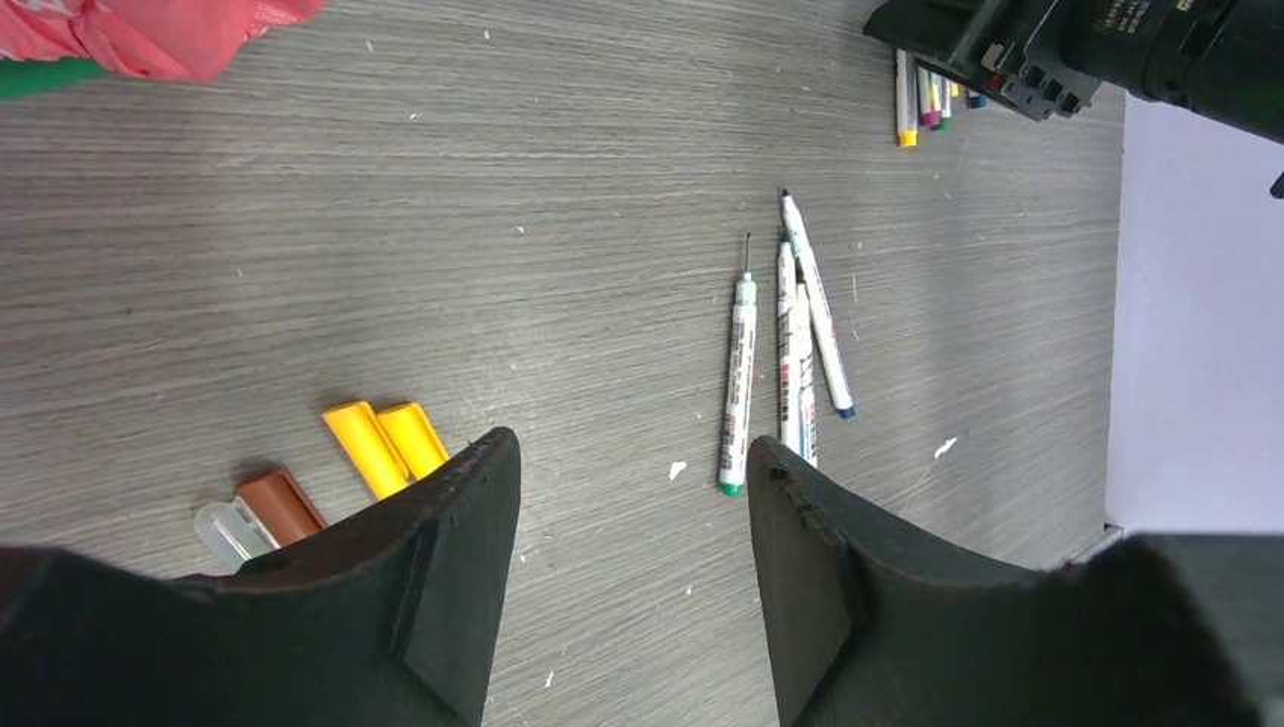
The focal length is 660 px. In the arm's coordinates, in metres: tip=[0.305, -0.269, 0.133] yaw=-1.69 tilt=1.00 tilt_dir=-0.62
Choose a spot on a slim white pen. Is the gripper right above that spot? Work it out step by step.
Slim white pen: at (822, 321)
Going straight down, the gripper lands at: (450, 405)
Gap right in the image ≈ 0.194 m
Gap up in the image ≈ 0.034 m
Image right, in the arm's axes = (cos(yaw), sin(yaw)) = (cos(-1.69), sin(-1.69)) = (-0.119, -0.993)
Image up, in the arm's axes = (-sin(yaw), cos(yaw)) = (0.993, -0.119)
Move = gap right * image right + gap up * image up = 0.194 * (-0.119, -0.993) + 0.034 * (0.993, -0.119) = (0.011, -0.197) m
New position = tip + move = (0.305, -0.269) + (0.011, -0.197) = (0.316, -0.466) m
Distance to move = sqrt(0.011^2 + (-0.197)^2) = 0.197 m
Lined up (within 0.02 m)? 0.197 >= 0.02, so no
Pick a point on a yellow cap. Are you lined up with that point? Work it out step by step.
Yellow cap: at (403, 420)
Going straight down, the gripper lands at: (450, 405)
Gap right in the image ≈ -0.020 m
Gap up in the image ≈ -0.002 m
Image right, in the arm's axes = (cos(yaw), sin(yaw)) = (cos(-1.69), sin(-1.69)) = (-0.119, -0.993)
Image up, in the arm's axes = (-sin(yaw), cos(yaw)) = (0.993, -0.119)
Move = gap right * image right + gap up * image up = -0.020 * (-0.119, -0.993) + (-0.002) * (0.993, -0.119) = (0.000, 0.020) m
New position = tip + move = (0.305, -0.269) + (0.000, 0.020) = (0.305, -0.249) m
Distance to move = sqrt(0.000^2 + 0.020^2) = 0.02000 m
Lined up (within 0.02 m)? 0.02000 >= 0.02, so no
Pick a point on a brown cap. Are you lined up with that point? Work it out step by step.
Brown cap: at (274, 496)
Going straight down, the gripper lands at: (450, 405)
Gap right in the image ≈ -0.059 m
Gap up in the image ≈ -0.024 m
Image right, in the arm's axes = (cos(yaw), sin(yaw)) = (cos(-1.69), sin(-1.69)) = (-0.119, -0.993)
Image up, in the arm's axes = (-sin(yaw), cos(yaw)) = (0.993, -0.119)
Move = gap right * image right + gap up * image up = -0.059 * (-0.119, -0.993) + (-0.024) * (0.993, -0.119) = (-0.017, 0.061) m
New position = tip + move = (0.305, -0.269) + (-0.017, 0.061) = (0.288, -0.208) m
Distance to move = sqrt((-0.017)^2 + 0.061^2) = 0.063 m
Lined up (within 0.02 m)? 0.063 >= 0.02, so no
